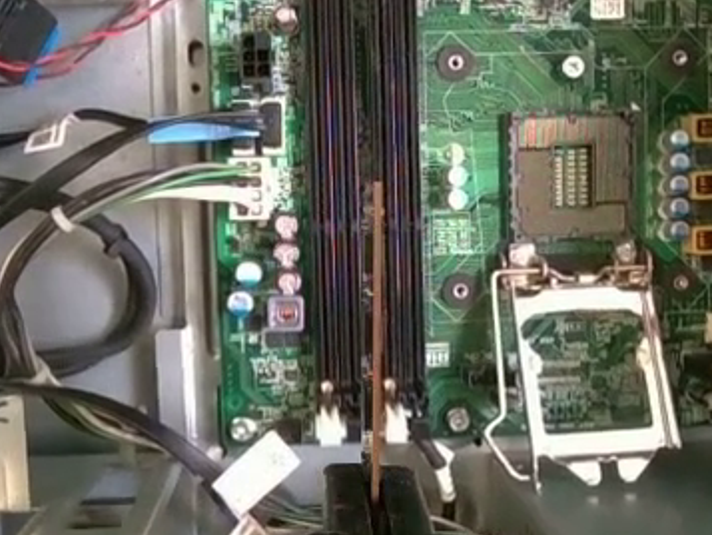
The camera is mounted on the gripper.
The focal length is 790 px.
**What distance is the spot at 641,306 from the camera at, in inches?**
10.4 inches

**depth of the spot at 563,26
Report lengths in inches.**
10.2 inches

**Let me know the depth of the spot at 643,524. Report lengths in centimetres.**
22.0 centimetres

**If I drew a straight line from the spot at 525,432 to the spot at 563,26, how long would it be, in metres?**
0.132 metres

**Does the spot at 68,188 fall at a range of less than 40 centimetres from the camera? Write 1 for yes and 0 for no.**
1

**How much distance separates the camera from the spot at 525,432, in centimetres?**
25.7 centimetres

